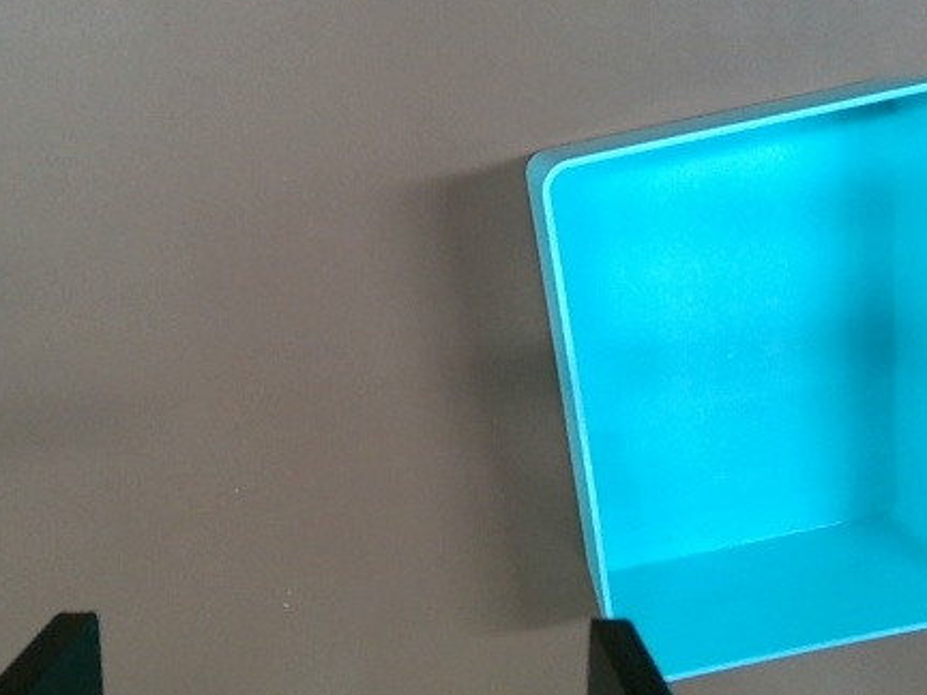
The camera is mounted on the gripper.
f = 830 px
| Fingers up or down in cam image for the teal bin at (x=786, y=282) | Up |
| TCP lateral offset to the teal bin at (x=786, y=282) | Right by 25.4 cm |
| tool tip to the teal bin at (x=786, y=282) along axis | 36.7 cm |
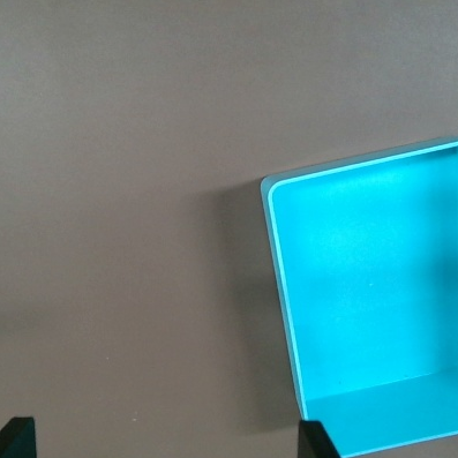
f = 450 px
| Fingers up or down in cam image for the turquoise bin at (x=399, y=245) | Up |
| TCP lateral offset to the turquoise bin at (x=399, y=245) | Right by 25.0 cm |
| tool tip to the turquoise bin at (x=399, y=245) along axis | 37.0 cm |
